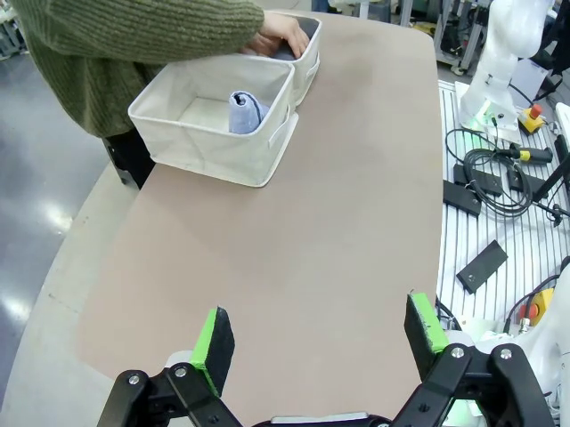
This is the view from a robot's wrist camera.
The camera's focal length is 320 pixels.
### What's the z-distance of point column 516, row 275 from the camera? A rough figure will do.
64cm

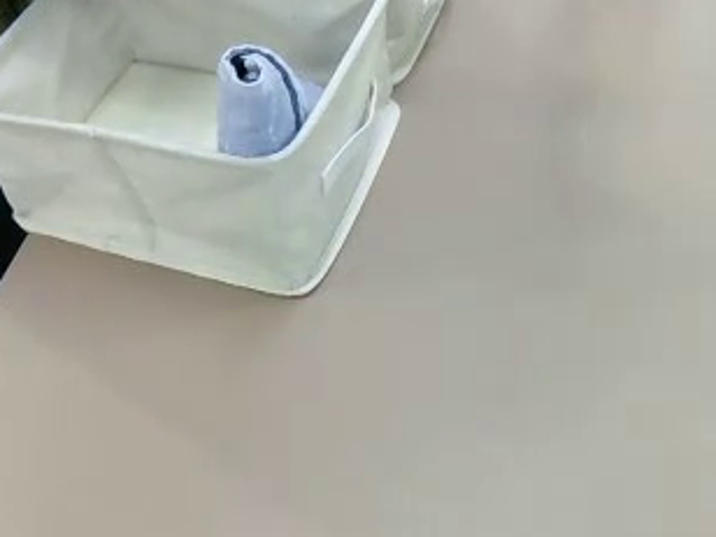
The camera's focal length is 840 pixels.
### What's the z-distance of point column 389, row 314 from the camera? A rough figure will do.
60cm

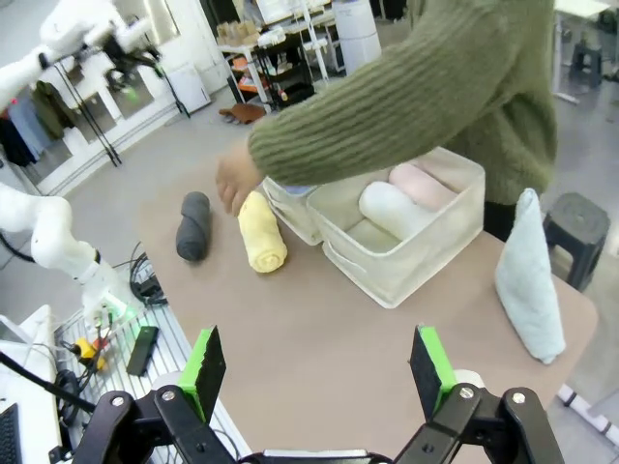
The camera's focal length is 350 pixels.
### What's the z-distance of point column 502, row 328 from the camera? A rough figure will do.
52cm

